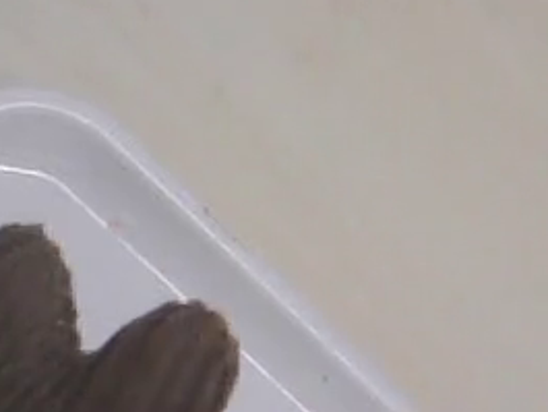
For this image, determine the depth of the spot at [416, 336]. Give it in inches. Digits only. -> 11.4
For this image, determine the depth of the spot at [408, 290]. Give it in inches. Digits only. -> 11.5
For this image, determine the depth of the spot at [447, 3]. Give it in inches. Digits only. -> 12.6
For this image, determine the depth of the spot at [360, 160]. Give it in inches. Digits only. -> 11.7
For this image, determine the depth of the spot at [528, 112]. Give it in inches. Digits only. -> 12.7
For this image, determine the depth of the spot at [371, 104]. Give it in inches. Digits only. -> 11.9
